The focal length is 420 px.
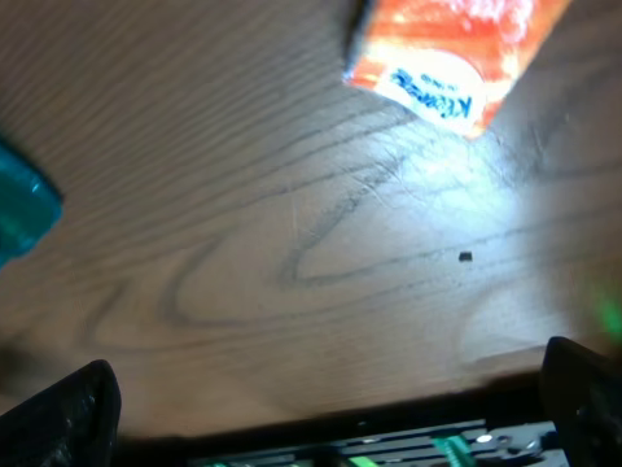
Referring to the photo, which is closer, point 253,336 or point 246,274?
point 246,274

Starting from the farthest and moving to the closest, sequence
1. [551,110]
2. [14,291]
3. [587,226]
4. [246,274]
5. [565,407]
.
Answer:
[14,291] > [246,274] > [587,226] > [551,110] > [565,407]

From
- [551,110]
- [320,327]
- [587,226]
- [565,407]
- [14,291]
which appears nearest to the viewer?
[565,407]

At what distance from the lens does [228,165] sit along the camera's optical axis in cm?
20.6

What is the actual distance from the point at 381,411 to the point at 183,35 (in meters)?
0.303

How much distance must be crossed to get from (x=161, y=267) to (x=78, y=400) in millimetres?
187

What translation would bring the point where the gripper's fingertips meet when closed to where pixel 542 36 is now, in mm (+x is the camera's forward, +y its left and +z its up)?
(31, -70, 95)

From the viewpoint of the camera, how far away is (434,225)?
0.211 metres

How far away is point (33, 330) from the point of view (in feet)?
1.090

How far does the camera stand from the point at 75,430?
81mm

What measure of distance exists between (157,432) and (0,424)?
41.2 cm

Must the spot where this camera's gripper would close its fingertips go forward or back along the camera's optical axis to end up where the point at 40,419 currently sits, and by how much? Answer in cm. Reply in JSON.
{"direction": "back", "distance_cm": 2.3}

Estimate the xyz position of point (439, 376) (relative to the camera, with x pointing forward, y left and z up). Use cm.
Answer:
(29.6, -9.1, -10.1)

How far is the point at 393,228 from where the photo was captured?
0.217 meters

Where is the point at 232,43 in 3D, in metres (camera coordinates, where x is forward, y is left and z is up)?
(0.168, 0.031, 0.076)

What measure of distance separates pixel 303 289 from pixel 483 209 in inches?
4.46

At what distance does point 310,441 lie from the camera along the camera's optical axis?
0.364 m

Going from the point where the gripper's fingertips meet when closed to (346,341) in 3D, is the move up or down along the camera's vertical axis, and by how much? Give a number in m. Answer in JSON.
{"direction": "down", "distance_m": 0.039}

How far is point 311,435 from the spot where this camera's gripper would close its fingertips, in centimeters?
30.7

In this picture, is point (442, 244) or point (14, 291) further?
point (14, 291)

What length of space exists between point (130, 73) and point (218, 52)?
4.2 cm

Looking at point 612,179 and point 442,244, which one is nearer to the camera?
point 612,179

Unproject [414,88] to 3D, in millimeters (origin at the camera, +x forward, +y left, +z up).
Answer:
(139, -34, 48)

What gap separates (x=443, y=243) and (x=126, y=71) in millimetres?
171

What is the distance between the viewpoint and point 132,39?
0.565 ft

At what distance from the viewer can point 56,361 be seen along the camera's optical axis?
1.179 feet

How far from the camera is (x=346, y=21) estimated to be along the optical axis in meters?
0.156
